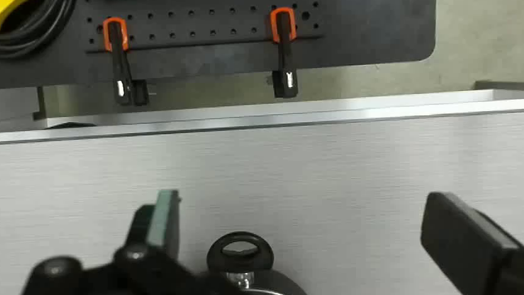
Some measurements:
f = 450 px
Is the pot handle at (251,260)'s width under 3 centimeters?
No
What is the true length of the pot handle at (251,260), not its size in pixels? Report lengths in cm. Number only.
8.2
